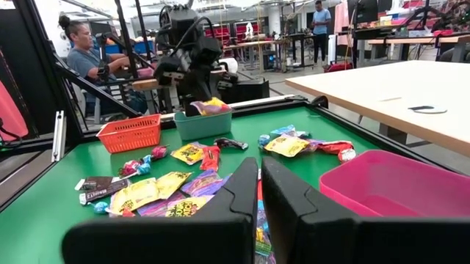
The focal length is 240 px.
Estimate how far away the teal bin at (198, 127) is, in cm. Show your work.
Actual size: about 14.9 cm
Edge pixels: (176, 126), (231, 125)
Size in pixels = sqrt((231 - 176)^2 + (126 - 125)^2) = 55 px
Depth = focal length * actual size / size in pixels = 240 * 14.9 / 55 = 65.0 cm
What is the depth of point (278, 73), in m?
4.39
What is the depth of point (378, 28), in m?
3.31
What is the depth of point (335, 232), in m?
0.04
